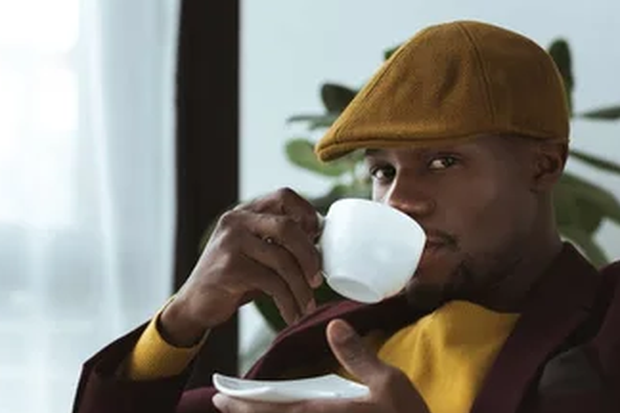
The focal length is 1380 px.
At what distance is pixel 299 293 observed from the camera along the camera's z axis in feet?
4.41

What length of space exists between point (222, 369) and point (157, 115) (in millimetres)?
574

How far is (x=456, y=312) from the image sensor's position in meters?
1.33

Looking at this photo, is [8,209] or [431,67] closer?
[431,67]

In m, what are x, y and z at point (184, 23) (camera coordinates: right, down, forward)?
(-0.26, -0.39, 2.96)

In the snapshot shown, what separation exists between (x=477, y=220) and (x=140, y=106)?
1.54 meters

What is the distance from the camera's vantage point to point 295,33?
317 cm

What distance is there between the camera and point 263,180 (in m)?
3.15

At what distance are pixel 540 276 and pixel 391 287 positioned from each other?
0.78 feet

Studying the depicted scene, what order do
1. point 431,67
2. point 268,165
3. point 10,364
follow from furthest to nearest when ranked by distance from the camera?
point 268,165, point 10,364, point 431,67

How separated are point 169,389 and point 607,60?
1.62 metres

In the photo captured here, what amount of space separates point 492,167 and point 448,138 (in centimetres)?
8

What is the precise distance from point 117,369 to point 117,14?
1415mm

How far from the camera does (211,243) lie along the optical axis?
139 cm

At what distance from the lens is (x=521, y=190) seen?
53.9 inches

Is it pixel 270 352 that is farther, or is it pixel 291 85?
pixel 291 85

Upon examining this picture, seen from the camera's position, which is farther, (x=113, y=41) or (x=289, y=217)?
(x=113, y=41)

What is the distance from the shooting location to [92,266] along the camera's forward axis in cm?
268

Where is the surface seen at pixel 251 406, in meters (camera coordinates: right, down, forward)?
(-0.05, 0.16, 1.11)

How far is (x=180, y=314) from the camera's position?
140 centimetres

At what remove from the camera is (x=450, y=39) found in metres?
1.32

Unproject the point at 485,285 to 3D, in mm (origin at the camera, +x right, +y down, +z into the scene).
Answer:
(174, 79, 1369)

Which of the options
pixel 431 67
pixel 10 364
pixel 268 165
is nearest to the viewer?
pixel 431 67
